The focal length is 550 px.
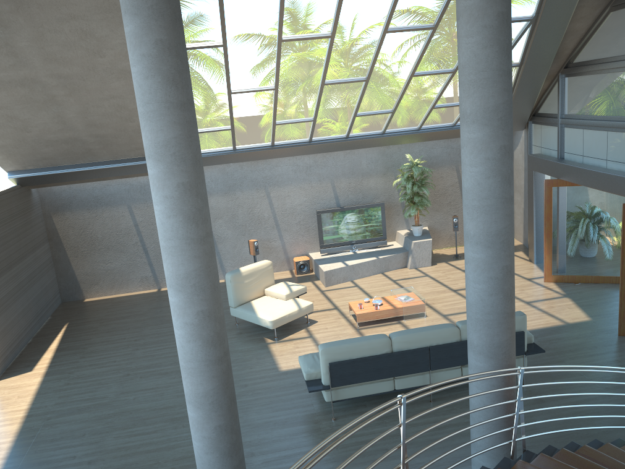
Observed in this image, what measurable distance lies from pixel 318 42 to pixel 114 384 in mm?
5813

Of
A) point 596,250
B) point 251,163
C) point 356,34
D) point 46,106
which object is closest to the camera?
point 356,34

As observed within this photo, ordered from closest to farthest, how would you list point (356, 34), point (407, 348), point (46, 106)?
point (407, 348) → point (356, 34) → point (46, 106)

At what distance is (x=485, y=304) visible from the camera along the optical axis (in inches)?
170

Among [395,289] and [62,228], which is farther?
[62,228]

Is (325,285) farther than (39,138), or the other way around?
(325,285)

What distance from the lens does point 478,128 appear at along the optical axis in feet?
13.1

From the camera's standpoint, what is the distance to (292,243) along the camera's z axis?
12.7m

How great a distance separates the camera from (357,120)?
10544mm

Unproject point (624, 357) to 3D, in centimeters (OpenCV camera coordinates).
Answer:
(423, 166, 743)

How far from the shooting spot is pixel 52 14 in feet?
21.5

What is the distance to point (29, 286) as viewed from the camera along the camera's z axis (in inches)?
412

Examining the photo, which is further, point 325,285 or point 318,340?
point 325,285

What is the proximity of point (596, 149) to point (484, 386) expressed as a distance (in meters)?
6.24

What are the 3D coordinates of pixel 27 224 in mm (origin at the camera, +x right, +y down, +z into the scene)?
(-5598, -201, 10753)

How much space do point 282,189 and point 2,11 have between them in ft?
22.7

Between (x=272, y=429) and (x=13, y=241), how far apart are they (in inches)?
252

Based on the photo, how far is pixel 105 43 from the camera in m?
7.20

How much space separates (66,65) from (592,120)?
8.15 metres

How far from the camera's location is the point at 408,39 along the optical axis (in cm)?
821

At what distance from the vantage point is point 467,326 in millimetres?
4535

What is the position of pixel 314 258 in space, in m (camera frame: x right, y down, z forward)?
(0.04, 0.55, 12.33)

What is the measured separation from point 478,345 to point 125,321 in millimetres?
7972
